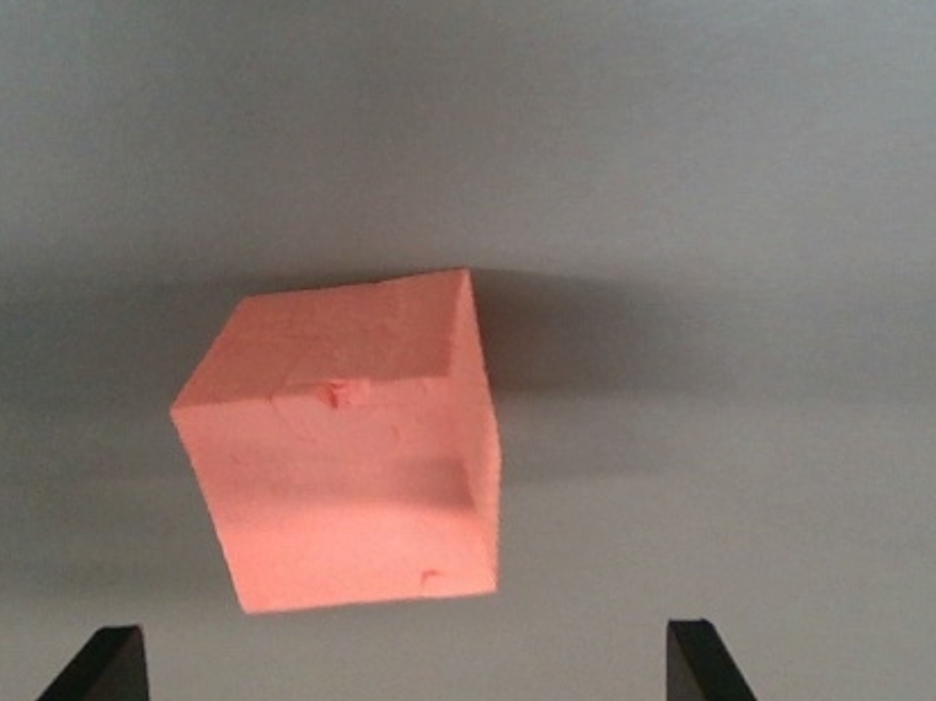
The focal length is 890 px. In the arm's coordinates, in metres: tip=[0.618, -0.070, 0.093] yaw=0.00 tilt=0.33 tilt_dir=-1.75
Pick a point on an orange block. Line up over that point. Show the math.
Orange block: pixel (345, 446)
Going straight down, the gripper lands at: (429, 493)
Gap right in the image ~ -0.019 m
Gap up in the image ~ 0.012 m
Image right, in the arm's axes = (cos(yaw), sin(yaw)) = (cos(0.00), sin(0.00)) = (1.000, 0.000)
Image up, in the arm's axes = (-sin(yaw), cos(yaw)) = (0.000, 1.000)
Move = gap right * image right + gap up * image up = -0.019 * (1.000, 0.000) + 0.012 * (0.000, 1.000) = (-0.019, 0.012) m
Goal = tip + move = (0.618, -0.070) + (-0.019, 0.012) = (0.599, -0.058) m
Length of the move = sqrt((-0.019)**2 + 0.012**2) = 0.022 m
Lined up to begin with (within 0.02 m)? 0.022 >= 0.02, so no
